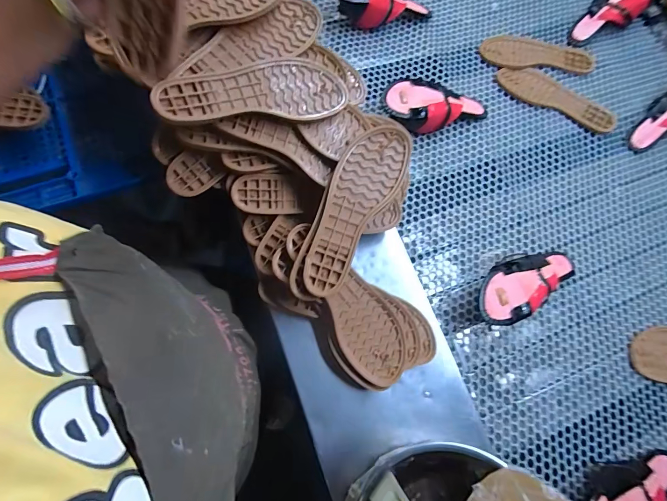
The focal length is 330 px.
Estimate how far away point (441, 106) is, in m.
0.600
